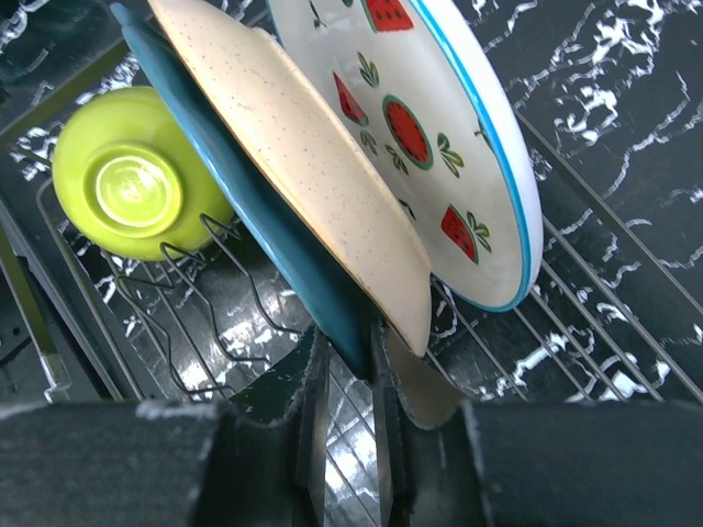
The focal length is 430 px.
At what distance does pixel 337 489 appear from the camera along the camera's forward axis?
0.953ft

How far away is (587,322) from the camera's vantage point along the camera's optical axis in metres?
0.282

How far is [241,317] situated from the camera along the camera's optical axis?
320 millimetres

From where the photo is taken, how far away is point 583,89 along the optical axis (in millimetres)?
307

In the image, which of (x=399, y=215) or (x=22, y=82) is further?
(x=22, y=82)

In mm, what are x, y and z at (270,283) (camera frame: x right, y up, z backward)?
(-63, -12, -321)

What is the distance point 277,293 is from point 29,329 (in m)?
0.200

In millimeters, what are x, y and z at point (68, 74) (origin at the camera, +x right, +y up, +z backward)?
(-259, 175, -383)

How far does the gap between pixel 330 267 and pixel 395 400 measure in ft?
0.194

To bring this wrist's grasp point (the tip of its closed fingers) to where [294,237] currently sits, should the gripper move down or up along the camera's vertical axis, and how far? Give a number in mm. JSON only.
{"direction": "up", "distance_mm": 28}

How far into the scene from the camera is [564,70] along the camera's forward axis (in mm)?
312

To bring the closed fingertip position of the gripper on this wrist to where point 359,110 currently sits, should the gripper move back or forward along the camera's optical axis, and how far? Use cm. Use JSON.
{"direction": "forward", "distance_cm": 5.2}

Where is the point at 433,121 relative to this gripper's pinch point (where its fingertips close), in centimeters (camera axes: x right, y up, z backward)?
(2.9, 7.1, -0.3)

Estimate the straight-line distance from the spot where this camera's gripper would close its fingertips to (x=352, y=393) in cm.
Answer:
16.4

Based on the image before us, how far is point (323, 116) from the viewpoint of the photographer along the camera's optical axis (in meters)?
0.137

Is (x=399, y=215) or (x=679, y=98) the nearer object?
(x=399, y=215)

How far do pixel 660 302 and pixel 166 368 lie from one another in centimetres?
35.0

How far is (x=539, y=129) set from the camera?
308mm

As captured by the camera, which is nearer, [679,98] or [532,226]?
[532,226]

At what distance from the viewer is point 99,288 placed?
34.4 centimetres

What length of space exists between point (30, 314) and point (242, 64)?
32.5 cm

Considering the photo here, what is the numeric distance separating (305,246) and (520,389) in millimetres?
217

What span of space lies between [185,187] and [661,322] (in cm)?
30.5

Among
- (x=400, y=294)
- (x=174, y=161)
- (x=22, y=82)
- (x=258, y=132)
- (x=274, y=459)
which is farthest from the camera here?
(x=22, y=82)

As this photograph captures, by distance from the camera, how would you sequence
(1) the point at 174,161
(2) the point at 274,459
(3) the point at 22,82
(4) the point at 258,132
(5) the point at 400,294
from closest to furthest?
(2) the point at 274,459
(4) the point at 258,132
(5) the point at 400,294
(1) the point at 174,161
(3) the point at 22,82

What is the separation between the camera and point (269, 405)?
74mm

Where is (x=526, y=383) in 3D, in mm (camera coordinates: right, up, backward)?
(113, -76, -282)
